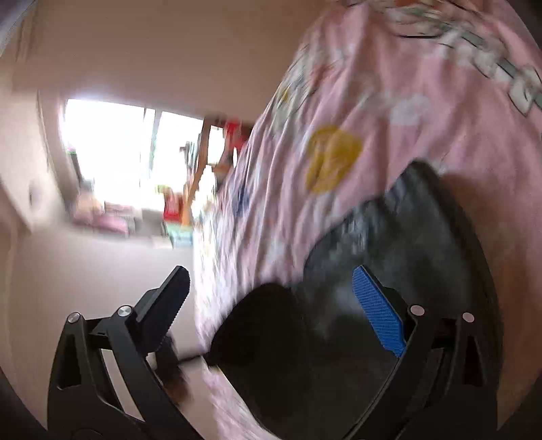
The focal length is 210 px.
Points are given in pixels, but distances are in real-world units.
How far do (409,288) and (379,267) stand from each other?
0.047 meters

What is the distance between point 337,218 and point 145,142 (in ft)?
8.194

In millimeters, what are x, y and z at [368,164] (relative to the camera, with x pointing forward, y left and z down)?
(265, -133, -64)

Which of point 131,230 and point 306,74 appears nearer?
point 306,74

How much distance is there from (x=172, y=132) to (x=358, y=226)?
2.298 meters

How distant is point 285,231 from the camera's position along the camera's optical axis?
41.7 cm

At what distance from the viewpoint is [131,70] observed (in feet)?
2.672

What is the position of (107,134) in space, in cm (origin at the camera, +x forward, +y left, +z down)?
(179.2, 195.3, -90.2)

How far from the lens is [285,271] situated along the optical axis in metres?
0.389

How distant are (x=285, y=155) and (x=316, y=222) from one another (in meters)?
0.188

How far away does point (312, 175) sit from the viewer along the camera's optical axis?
0.368 meters

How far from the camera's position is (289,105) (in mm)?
467

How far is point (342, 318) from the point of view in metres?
0.250

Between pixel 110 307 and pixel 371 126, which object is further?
pixel 110 307

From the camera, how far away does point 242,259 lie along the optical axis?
22.40 inches

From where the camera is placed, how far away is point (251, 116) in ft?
4.430

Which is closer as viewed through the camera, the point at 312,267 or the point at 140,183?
the point at 312,267

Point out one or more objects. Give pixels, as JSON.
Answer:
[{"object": "bright window", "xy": [136, 153]}]
